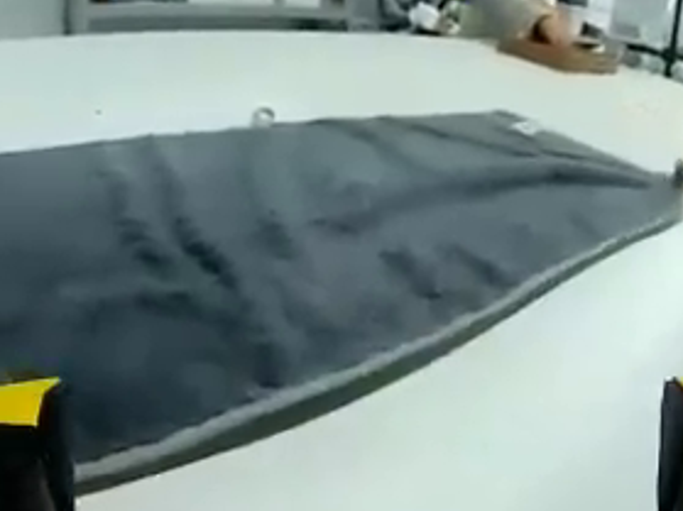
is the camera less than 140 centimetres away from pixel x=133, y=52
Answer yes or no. yes
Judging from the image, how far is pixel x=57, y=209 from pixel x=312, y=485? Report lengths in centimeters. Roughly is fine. ~25 centimetres
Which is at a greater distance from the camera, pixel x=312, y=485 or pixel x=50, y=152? pixel x=50, y=152
